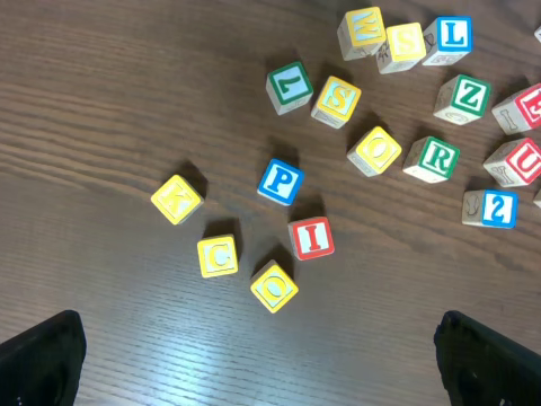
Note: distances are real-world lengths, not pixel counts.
point [365, 319] / point [171, 255] distance - 18 cm
point [494, 378] range from camera - 7 cm
point [440, 199] depth - 34 cm
point [402, 122] distance to camera - 34 cm
